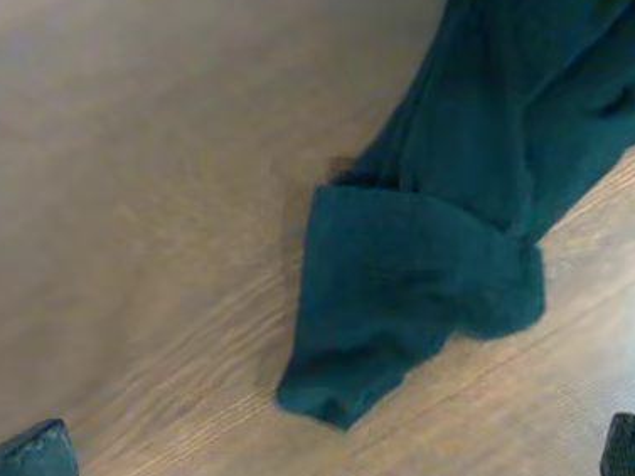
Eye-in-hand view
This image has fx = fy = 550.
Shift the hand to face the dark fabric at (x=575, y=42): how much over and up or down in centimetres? right 12.6 centimetres, up 4.5 centimetres
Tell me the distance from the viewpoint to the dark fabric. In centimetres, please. about 29.6 centimetres
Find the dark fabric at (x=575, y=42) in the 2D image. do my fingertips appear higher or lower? lower
